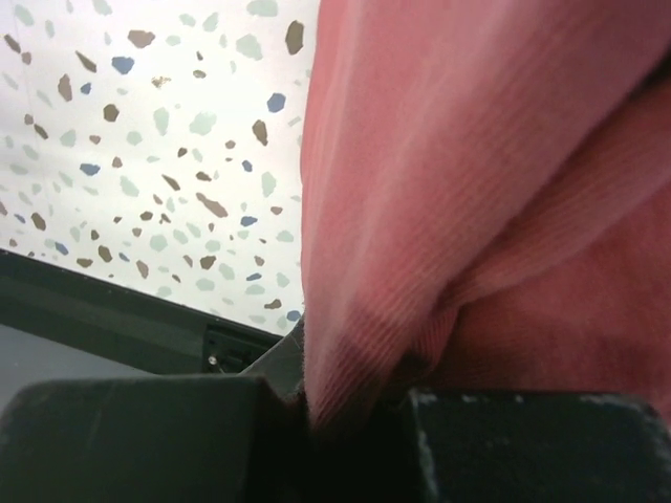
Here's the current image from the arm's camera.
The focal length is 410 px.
What's the depth of the point at x=124, y=170 in this frame?
Answer:
0.353 m
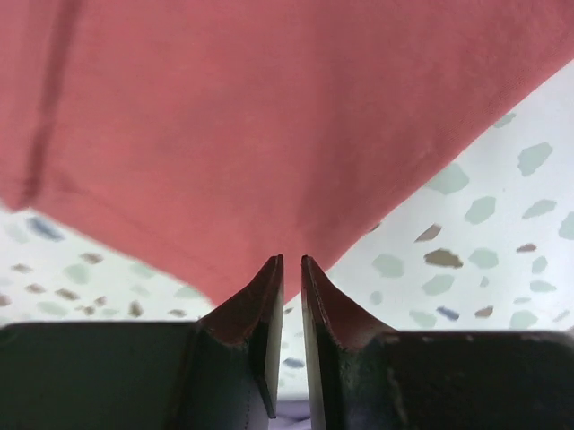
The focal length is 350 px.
What's the depth of the point at x=430, y=131 in this frame?
Answer:
0.134 m
